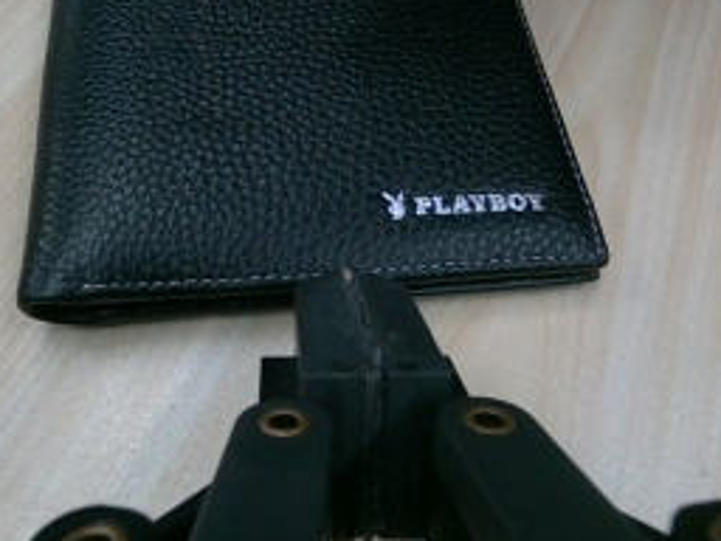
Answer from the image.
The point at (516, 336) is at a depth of 12.7 centimeters.
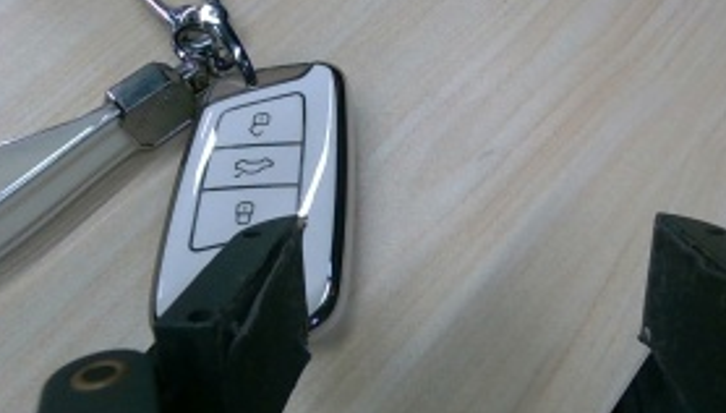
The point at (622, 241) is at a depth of 12.9 centimeters.
